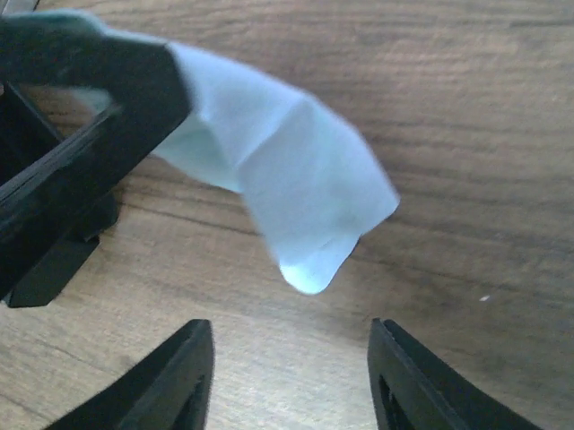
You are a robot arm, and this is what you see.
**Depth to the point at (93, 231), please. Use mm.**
211 mm

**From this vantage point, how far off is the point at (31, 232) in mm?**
63 mm

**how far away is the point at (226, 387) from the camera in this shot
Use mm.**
179 mm

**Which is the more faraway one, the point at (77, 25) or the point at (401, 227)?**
the point at (401, 227)

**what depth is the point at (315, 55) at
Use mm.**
194 mm

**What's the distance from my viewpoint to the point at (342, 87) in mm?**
186 mm

